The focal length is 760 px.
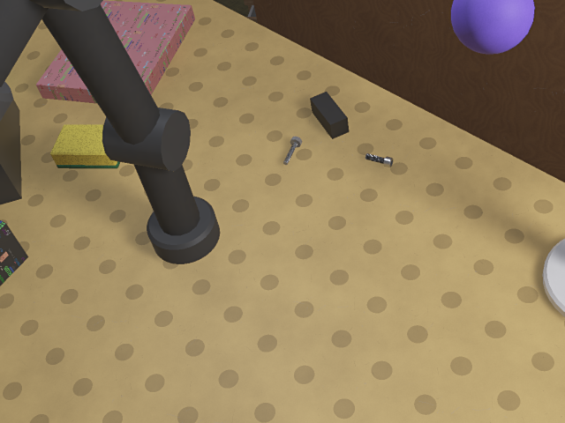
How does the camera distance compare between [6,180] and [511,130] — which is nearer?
[6,180]

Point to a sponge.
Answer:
(81, 148)

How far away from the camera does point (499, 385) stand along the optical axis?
2.358 feet

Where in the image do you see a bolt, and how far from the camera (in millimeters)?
[294, 144], 953 millimeters

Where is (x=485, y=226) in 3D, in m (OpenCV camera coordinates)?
(0.223, 0.017, 0.840)

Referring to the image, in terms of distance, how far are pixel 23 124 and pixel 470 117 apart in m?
0.766

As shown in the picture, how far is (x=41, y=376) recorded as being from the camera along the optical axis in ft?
2.624

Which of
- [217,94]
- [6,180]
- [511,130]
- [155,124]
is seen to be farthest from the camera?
[511,130]

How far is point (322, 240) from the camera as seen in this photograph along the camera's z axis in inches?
33.93

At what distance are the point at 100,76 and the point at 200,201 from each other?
0.257 m

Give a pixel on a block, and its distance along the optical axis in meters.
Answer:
(329, 115), 0.956 meters

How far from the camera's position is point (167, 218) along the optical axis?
0.830 m

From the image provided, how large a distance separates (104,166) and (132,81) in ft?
1.067

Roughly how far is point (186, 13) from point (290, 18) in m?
0.506

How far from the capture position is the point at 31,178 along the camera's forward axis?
999mm

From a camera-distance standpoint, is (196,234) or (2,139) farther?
(2,139)

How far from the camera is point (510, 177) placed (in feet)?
2.888

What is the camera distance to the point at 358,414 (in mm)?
721

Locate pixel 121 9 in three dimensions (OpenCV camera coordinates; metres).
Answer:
(-0.248, -0.312, 1.176)

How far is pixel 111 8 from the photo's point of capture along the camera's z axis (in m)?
1.181
